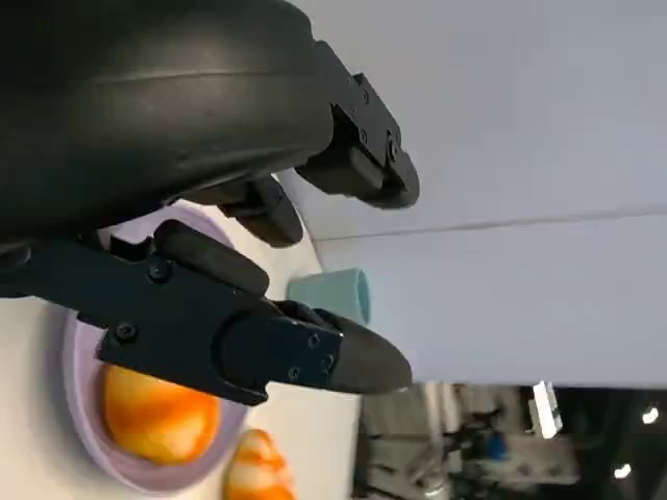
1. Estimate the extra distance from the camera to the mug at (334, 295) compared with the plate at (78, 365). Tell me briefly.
29.3cm, approximately.
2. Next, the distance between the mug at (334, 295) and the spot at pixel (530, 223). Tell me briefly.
I'd say 27.7cm.
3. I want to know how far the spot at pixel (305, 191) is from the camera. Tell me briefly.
I'd say 58.0cm.
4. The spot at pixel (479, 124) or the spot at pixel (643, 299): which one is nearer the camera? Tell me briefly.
The spot at pixel (479, 124) sits closer.
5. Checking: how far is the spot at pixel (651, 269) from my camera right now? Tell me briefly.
Roughly 54.4cm.
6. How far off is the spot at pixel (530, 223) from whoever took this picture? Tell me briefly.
The spot at pixel (530, 223) sits about 53.9cm away.
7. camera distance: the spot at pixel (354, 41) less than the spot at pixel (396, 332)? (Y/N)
Y
